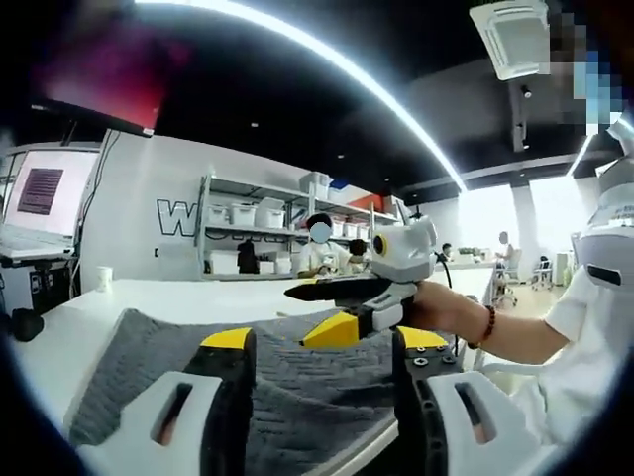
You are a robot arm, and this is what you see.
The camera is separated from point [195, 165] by 2.20 meters.
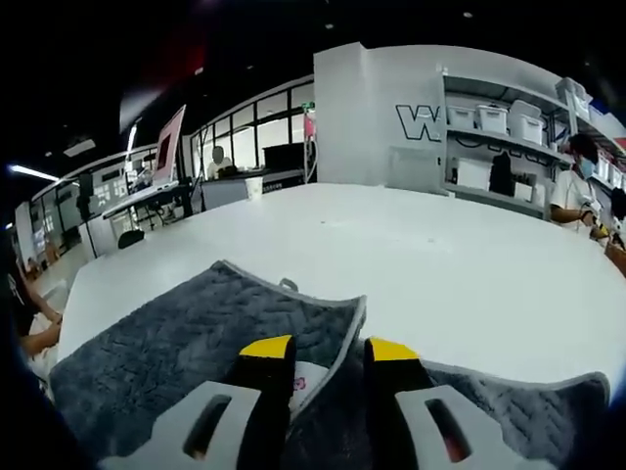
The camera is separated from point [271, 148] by 3.44 meters.
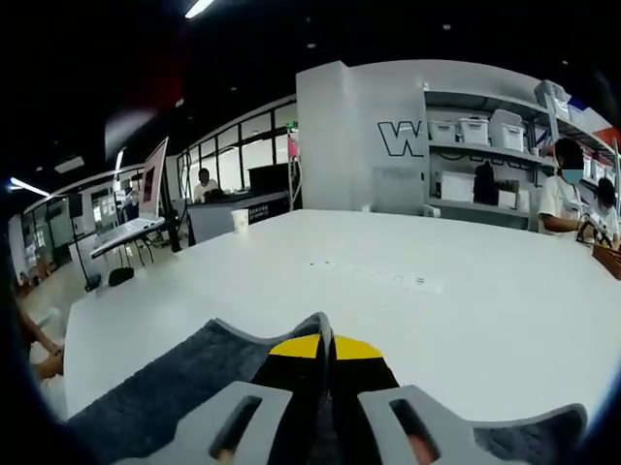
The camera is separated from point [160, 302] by 0.29 meters.
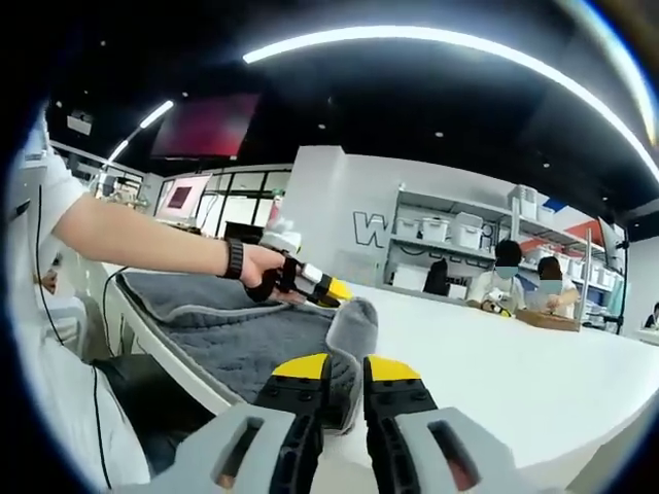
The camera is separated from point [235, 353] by 0.18 meters.
